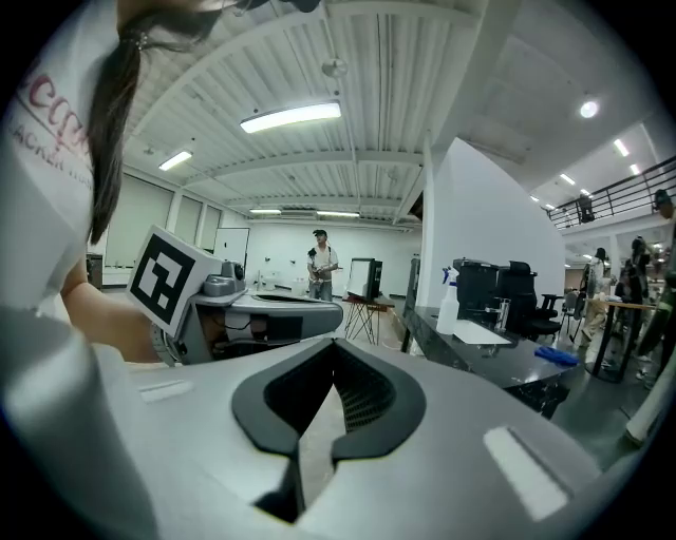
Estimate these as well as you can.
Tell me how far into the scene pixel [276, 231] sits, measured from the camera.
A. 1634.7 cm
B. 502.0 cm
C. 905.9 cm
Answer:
B
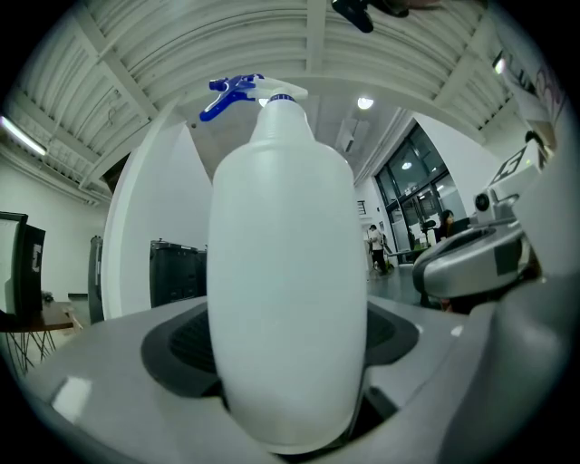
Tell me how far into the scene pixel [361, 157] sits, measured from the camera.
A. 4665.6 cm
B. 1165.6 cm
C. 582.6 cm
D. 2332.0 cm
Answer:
C
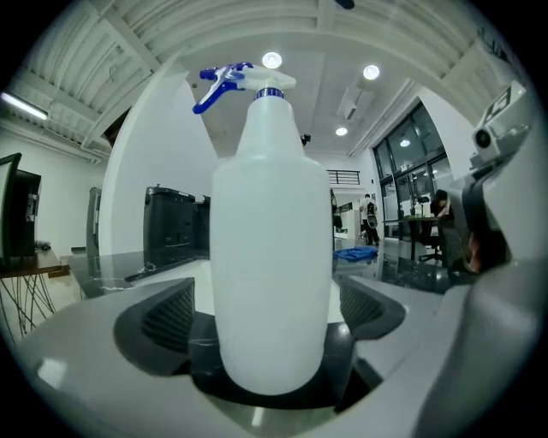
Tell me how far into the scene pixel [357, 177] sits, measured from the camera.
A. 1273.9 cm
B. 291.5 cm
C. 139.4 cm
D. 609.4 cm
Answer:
D
